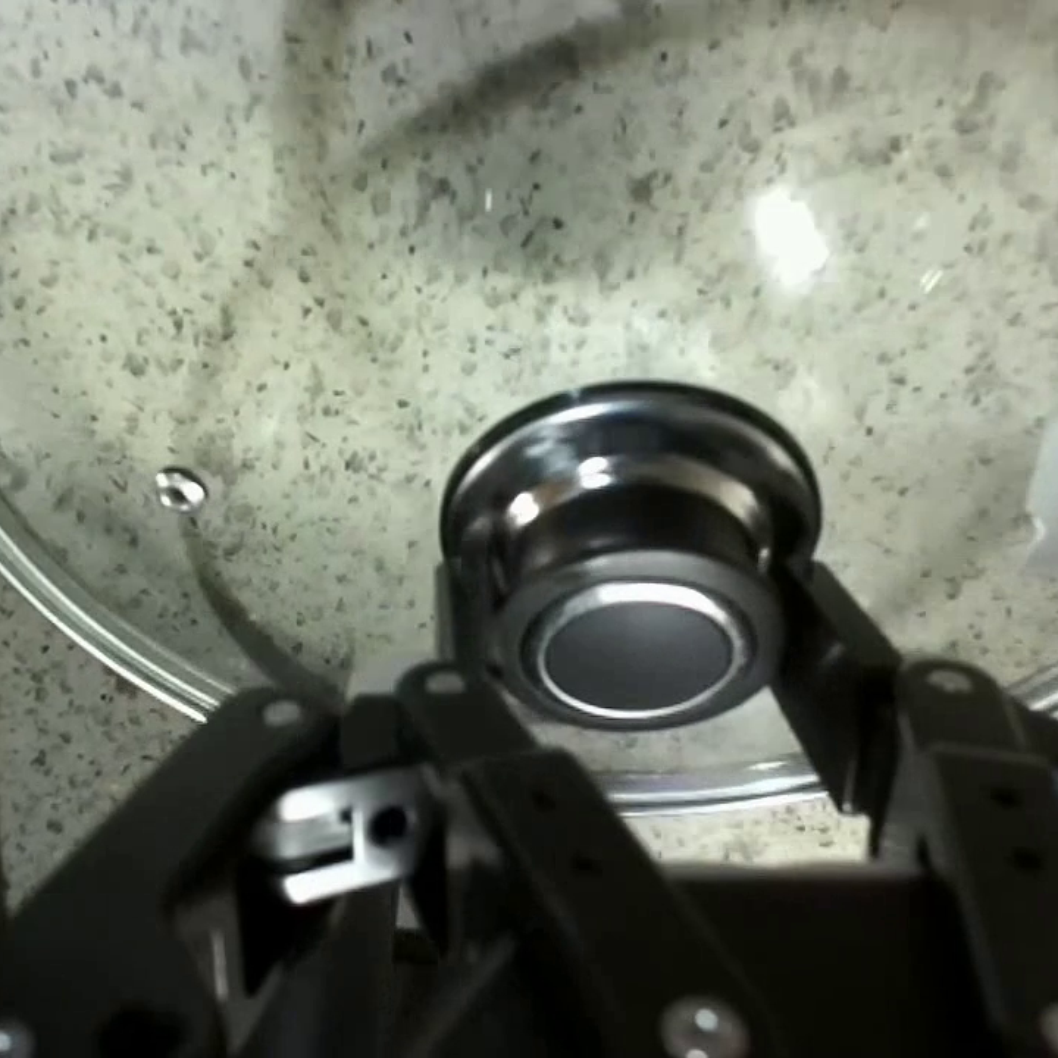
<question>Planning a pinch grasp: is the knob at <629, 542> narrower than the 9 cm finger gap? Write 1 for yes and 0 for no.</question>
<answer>1</answer>
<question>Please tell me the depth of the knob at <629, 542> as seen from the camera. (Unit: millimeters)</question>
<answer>approx. 151 mm</answer>
